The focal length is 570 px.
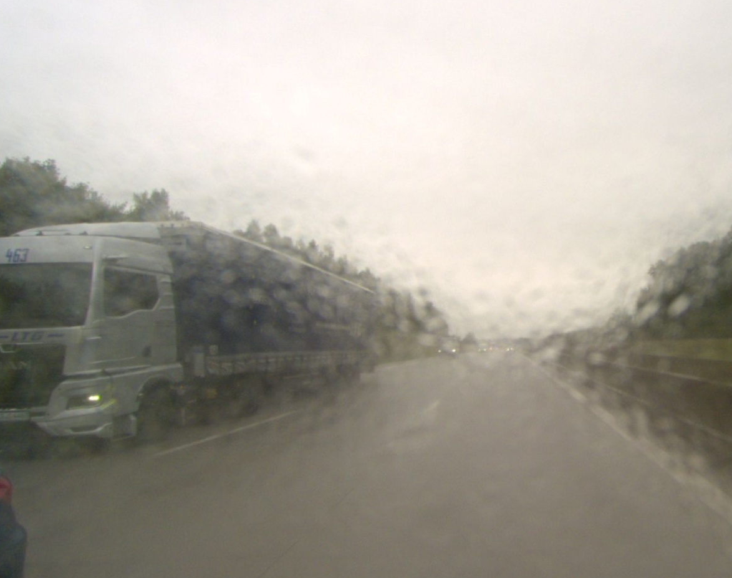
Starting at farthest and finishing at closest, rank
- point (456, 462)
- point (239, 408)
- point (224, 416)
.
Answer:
point (239, 408) → point (224, 416) → point (456, 462)

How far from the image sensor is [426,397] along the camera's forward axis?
57.4 feet

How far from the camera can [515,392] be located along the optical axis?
18.1m

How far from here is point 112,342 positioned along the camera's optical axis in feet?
32.2

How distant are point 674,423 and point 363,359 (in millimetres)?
16203

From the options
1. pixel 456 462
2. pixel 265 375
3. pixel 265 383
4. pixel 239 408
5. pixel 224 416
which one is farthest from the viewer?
pixel 265 383

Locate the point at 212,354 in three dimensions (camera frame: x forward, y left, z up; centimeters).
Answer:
(1237, 288, -137)

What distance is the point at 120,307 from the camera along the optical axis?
10.6m

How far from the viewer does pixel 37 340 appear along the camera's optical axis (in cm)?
975

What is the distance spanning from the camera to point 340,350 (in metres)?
20.7

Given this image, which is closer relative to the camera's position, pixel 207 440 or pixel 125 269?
pixel 125 269

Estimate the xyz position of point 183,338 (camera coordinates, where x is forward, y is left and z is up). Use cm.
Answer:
(1159, 317, -98)

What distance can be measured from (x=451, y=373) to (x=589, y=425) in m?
20.5

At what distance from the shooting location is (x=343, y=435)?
11.0m

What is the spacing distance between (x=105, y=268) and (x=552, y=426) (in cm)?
788

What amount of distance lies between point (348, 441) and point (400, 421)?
244cm

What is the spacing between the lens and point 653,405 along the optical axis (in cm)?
955

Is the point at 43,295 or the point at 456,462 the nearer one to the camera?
the point at 456,462

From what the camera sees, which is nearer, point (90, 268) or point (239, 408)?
point (90, 268)

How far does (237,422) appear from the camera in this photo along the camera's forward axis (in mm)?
14055

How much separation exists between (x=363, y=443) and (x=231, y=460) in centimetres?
206

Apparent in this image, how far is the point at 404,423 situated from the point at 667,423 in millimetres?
5498

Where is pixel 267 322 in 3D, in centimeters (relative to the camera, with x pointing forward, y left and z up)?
(1510, 222, -89)
